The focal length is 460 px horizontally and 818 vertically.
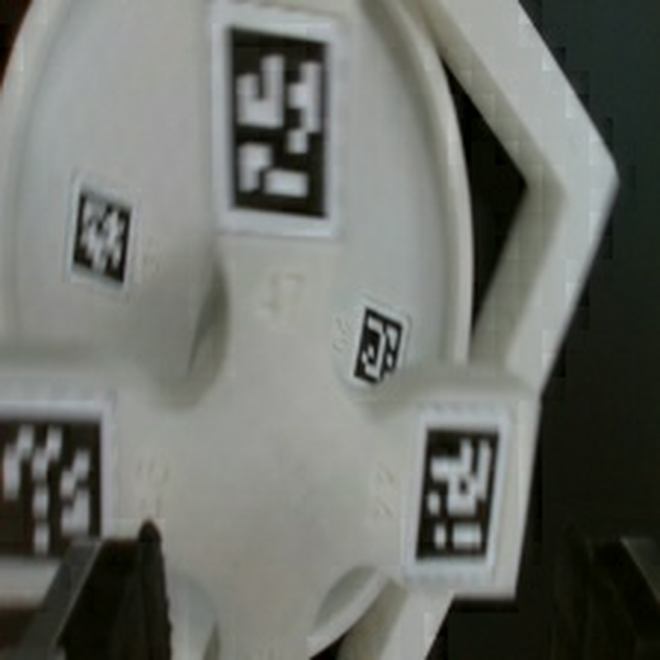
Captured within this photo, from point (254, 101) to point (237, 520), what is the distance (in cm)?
5.2

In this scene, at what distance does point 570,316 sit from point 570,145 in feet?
0.211

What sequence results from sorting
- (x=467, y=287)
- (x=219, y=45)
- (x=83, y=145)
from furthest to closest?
(x=467, y=287) > (x=83, y=145) > (x=219, y=45)

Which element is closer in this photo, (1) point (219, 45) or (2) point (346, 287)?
(1) point (219, 45)

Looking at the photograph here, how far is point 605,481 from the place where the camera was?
269mm

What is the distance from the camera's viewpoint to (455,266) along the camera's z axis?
0.220 meters

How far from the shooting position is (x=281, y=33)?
0.289 ft

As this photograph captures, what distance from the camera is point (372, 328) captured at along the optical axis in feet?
0.735

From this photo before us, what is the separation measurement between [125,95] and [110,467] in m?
0.120

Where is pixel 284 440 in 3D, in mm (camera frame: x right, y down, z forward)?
(-11, 15, 105)

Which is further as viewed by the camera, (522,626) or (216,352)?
(522,626)

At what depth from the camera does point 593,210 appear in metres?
0.212

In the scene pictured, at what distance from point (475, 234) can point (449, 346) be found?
1.36 inches

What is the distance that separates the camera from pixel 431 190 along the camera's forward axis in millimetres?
221

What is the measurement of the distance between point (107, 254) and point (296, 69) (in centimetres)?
13.8

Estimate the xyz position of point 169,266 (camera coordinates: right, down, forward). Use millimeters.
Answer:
(-72, -14, 202)

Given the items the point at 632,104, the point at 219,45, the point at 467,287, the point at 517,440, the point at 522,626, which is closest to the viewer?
the point at 219,45

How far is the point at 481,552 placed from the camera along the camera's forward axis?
4.60 inches

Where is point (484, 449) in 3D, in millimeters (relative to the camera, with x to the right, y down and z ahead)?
(37, 17, 114)

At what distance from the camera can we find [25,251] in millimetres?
189

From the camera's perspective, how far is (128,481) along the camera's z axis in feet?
0.328

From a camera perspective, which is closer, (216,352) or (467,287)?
(216,352)

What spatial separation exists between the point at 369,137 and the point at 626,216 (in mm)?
145
